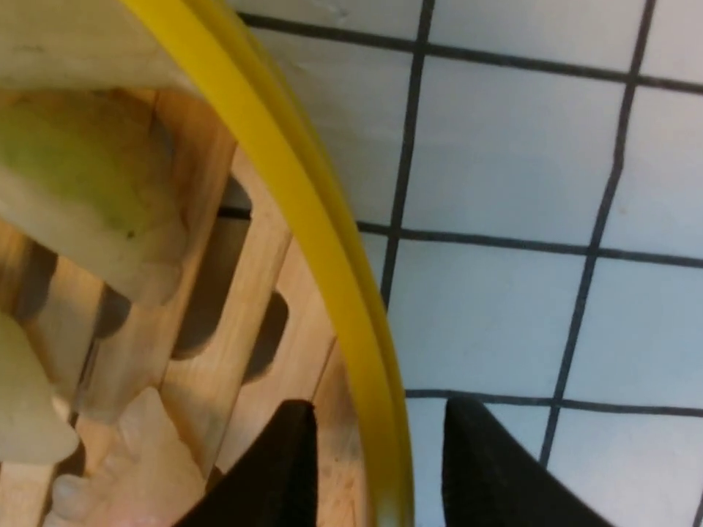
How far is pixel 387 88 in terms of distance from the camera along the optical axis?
14.1 cm

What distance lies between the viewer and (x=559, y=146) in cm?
14.8

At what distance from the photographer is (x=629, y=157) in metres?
0.151

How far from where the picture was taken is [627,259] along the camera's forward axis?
0.158 metres

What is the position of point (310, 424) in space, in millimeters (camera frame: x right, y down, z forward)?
(-6, 25, 104)

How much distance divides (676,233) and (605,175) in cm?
2.4

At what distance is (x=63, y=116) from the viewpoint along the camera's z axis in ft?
0.331

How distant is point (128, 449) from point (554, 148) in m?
0.108

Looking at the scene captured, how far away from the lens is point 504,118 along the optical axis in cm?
14.6

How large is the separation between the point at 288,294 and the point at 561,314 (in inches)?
2.88

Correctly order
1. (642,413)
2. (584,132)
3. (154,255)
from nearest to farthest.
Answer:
(154,255)
(584,132)
(642,413)

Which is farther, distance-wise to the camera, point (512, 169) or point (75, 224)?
point (512, 169)

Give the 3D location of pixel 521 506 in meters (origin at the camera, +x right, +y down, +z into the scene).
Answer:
(0.021, 0.029, 0.080)

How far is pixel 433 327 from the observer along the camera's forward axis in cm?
15.8

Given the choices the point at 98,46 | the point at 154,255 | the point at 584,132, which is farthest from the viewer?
the point at 584,132

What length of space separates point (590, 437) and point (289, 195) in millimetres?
124

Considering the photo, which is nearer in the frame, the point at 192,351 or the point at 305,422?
the point at 305,422

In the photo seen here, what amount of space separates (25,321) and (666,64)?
140 mm

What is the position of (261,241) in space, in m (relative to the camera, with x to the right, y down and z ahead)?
(-0.017, -0.004, 0.121)

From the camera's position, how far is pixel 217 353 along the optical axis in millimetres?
125

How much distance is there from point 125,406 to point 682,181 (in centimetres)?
13.0

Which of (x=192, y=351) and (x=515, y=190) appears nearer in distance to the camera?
(x=192, y=351)

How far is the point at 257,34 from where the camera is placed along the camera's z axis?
13.5 cm
